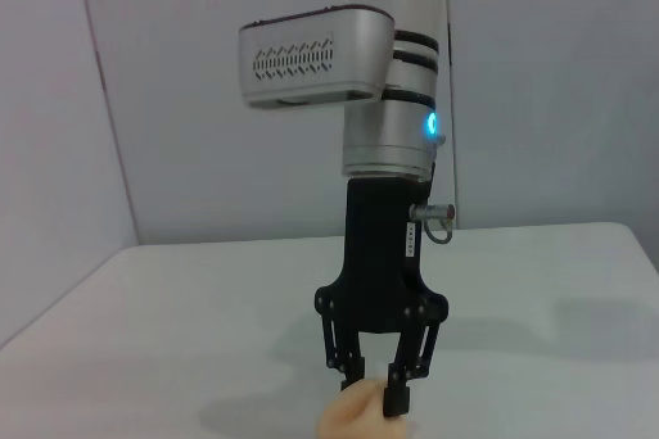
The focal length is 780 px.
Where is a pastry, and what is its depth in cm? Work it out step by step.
Location: (360, 430)
Endpoints: (317, 424), (406, 424)
Size in pixels = 406 − 317 = 89 px
Physical size ≈ 5.6 cm
Depth = focal length × physical size ÷ size in pixels = 780 × 5.6 ÷ 89 = 49.1 cm
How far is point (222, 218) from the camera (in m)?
0.909
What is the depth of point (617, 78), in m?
0.802
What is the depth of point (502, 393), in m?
0.555
